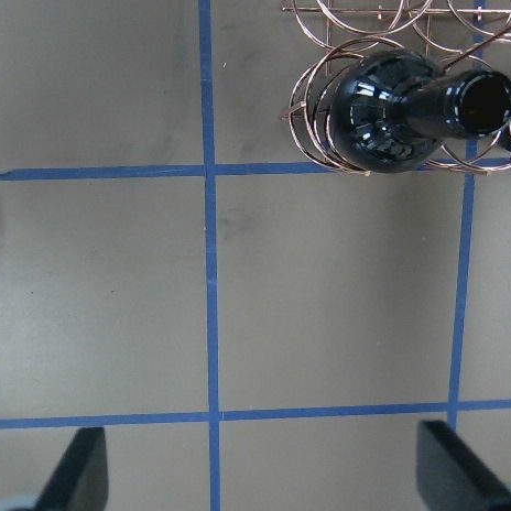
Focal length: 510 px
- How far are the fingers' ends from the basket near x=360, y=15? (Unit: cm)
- Approximately 38.8 cm
